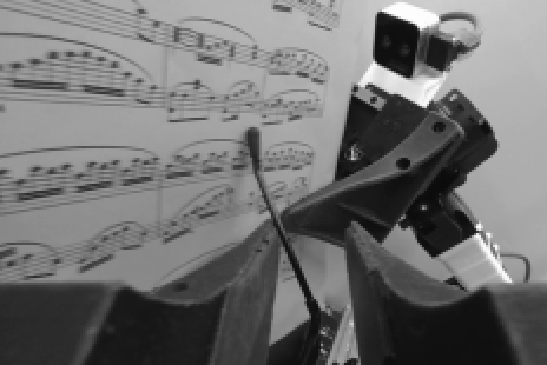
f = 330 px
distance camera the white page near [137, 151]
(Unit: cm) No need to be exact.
10 cm
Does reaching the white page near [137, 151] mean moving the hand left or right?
left
